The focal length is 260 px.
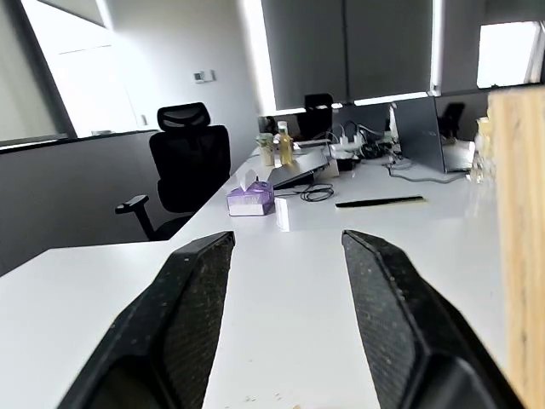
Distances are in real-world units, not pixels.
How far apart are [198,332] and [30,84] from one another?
188.1cm

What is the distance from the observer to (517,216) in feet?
0.432

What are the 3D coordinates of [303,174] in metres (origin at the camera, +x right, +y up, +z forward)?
(0.070, 0.151, 0.825)

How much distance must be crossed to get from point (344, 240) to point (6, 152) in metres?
1.469

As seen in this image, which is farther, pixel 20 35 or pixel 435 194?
pixel 20 35

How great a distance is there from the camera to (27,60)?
1.274 metres

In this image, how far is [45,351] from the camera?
0.300 m

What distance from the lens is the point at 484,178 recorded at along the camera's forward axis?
2.333 ft

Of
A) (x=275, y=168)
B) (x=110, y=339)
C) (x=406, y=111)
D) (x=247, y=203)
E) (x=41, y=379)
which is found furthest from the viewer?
(x=275, y=168)

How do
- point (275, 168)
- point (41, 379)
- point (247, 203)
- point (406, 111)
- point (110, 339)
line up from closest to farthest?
1. point (110, 339)
2. point (41, 379)
3. point (247, 203)
4. point (406, 111)
5. point (275, 168)

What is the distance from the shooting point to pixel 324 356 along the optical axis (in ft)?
0.862

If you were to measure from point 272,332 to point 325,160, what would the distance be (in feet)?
2.150

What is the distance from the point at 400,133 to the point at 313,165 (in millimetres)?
447

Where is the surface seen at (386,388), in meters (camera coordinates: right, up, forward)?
(0.025, -0.040, 0.063)

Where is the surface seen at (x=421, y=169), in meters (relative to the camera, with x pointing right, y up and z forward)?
(0.479, 0.177, 0.893)

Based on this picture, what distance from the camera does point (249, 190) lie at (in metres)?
0.646

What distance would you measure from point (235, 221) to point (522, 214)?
21.94 inches

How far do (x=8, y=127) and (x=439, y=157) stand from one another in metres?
1.791

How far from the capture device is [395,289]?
0.197 ft

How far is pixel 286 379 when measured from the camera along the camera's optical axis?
0.801ft

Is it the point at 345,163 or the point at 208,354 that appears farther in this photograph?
the point at 345,163

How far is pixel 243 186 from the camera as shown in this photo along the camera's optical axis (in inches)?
25.54

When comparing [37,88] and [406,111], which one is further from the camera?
[37,88]
